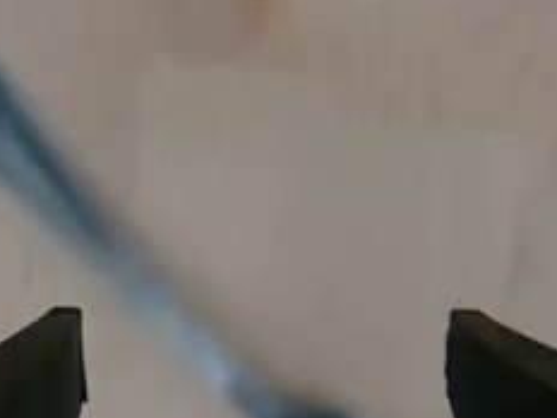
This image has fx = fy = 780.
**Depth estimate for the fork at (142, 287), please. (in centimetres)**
18.1 centimetres.

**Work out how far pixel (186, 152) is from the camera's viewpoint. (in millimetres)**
173 millimetres.

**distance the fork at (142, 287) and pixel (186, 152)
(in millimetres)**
34 millimetres.

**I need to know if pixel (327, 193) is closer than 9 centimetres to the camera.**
No.

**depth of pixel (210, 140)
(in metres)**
0.173 metres.

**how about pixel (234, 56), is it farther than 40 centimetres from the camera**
No.

